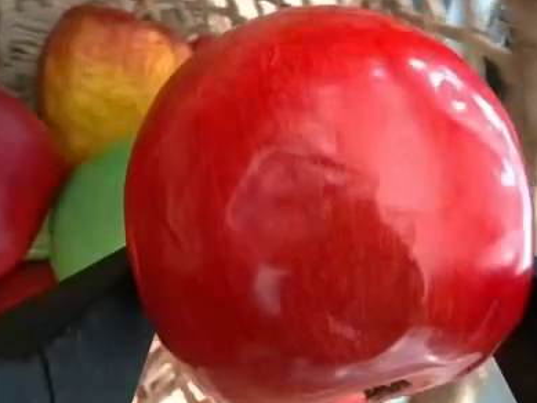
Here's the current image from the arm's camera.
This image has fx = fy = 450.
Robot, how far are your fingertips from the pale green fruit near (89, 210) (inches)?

Approximately 3.3 inches.

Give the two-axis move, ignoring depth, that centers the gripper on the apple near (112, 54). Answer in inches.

Left: 3.2 inches / up: 1.4 inches.

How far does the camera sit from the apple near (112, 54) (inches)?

Approximately 7.5 inches.

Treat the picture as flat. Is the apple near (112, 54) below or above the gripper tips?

Above.

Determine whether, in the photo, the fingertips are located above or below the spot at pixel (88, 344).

Above.

